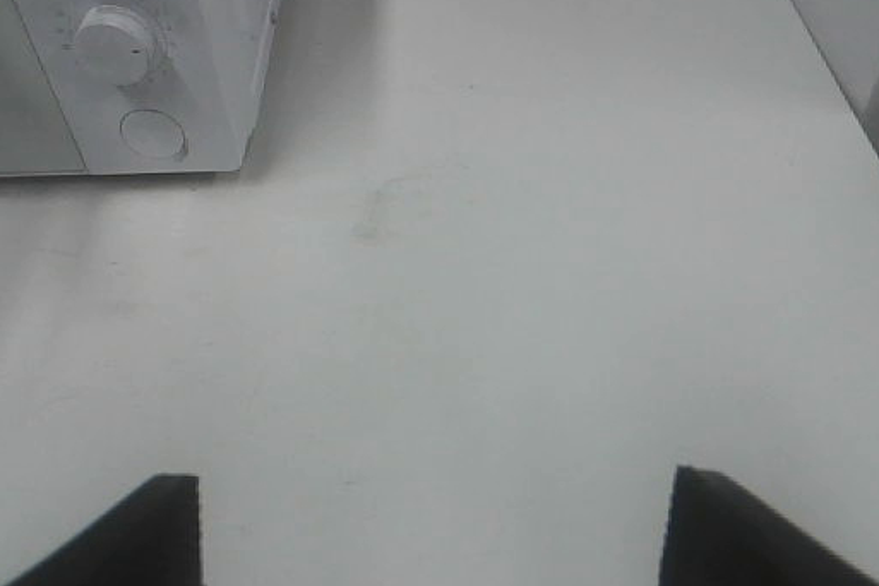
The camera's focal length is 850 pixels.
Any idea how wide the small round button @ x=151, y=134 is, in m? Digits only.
0.035

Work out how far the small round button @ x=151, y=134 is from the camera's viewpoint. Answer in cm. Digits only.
49.3

